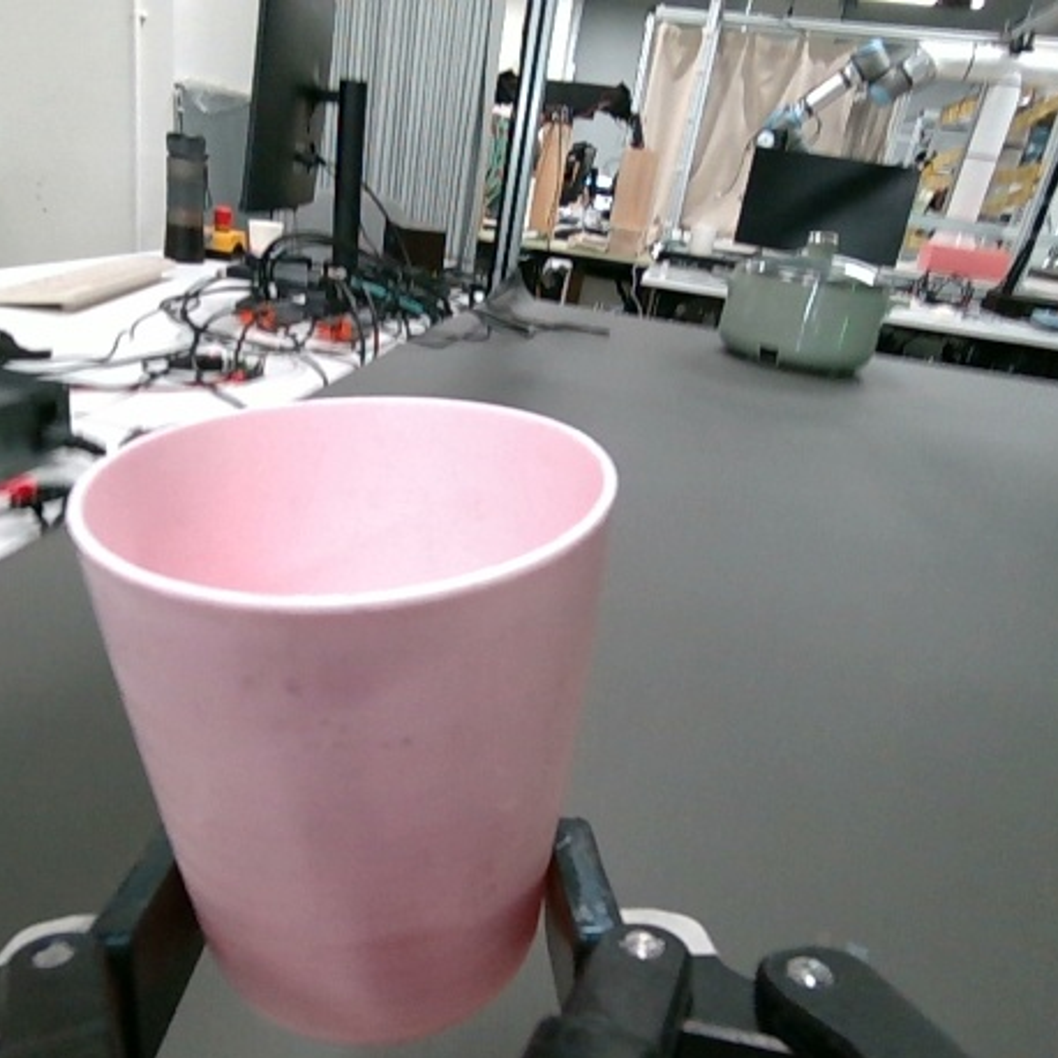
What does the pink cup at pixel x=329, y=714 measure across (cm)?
5.7 centimeters
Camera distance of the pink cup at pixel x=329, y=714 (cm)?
9.1 centimeters
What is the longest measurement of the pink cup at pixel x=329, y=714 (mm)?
92 millimeters
